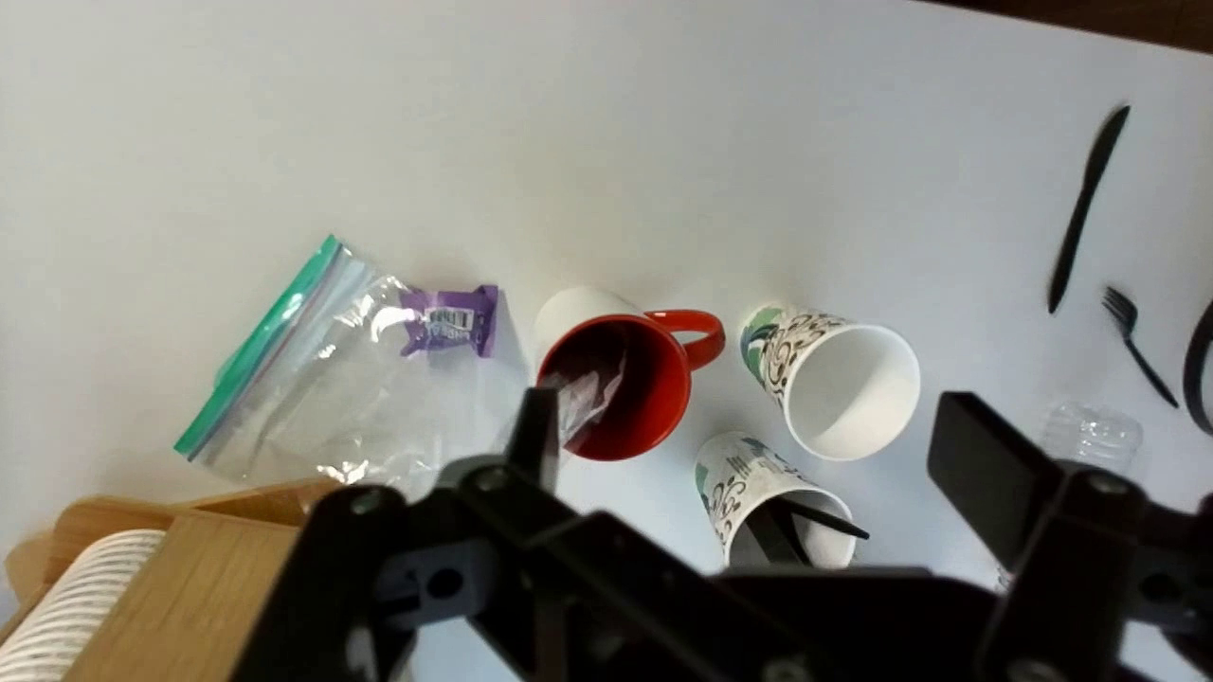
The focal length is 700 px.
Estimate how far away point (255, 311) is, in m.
0.441
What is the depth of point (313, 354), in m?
0.450
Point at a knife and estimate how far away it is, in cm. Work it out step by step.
Location: (1101, 152)
Edge pixels: (1048, 304), (1117, 110)
Apparent size = √((1117 - 1048)² + (304 - 110)²) = 206 px
True size ≈ 14.9 cm
Depth = focal length · true size / apparent size = 700 · 14.9 / 206 = 50.6 cm
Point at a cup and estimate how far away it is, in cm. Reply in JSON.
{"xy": [831, 366], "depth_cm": 49.7}
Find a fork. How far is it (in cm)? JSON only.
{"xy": [1118, 304], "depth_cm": 56.2}
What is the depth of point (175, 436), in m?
0.456
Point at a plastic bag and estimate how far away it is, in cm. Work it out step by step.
Location: (364, 394)
Edge pixels: (330, 477), (392, 276)
Apparent size = √((392 - 330)² + (477 - 276)²) = 210 px
True size ≈ 14.4 cm
Depth = focal length · true size / apparent size = 700 · 14.4 / 210 = 48.0 cm
